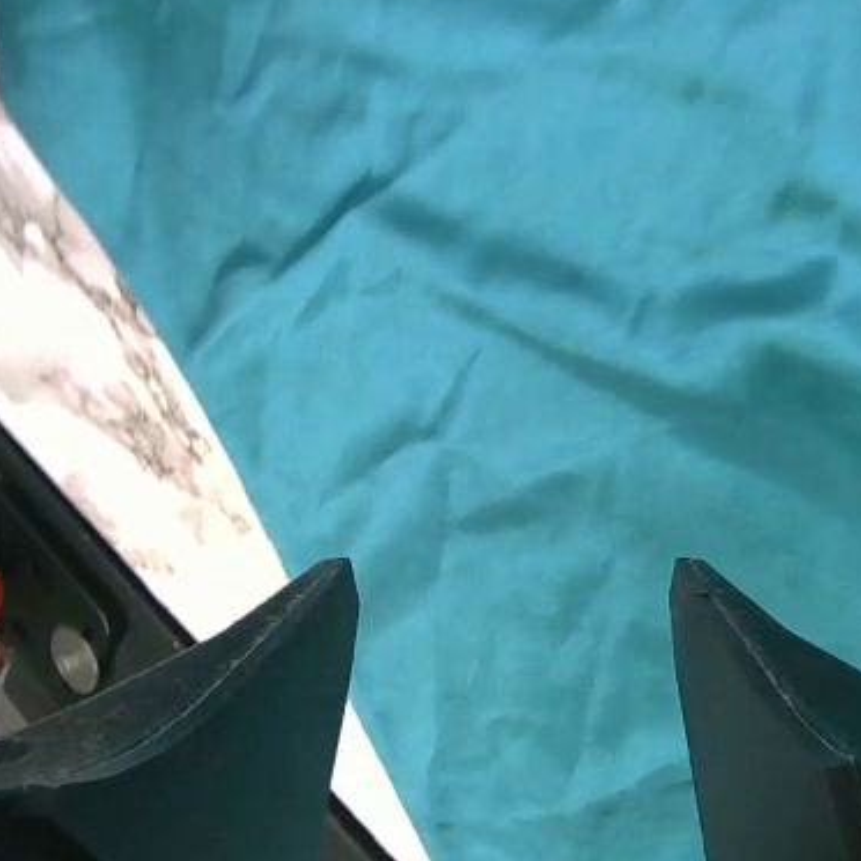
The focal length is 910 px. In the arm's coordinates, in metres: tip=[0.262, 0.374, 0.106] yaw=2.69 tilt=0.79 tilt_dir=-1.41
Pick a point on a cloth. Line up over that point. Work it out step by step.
Cloth: pixel (822, 248)
Spot straight below the gripper: (705, 458)
Offset right in the image ≈ 0.026 m
Offset up in the image ≈ 0.050 m
Image right, in the arm's axes = (cos(yaw), sin(yaw)) = (cos(2.69), sin(2.69)) = (-0.900, 0.436)
Image up, in the arm's axes = (-sin(yaw), cos(yaw)) = (-0.436, -0.900)
Move = offset right × image right + offset up × image up = 0.026 × (-0.900, 0.436) + 0.050 × (-0.436, -0.900) = (-0.045, -0.034) m
Goal = tip + move = (0.262, 0.374) + (-0.045, -0.034) = (0.217, 0.340) m
Distance to move = √((-0.045)² + (-0.034)²) = 0.056 m
Lined up before moving (within 0.02 m)? 0.056 ≥ 0.02, so no
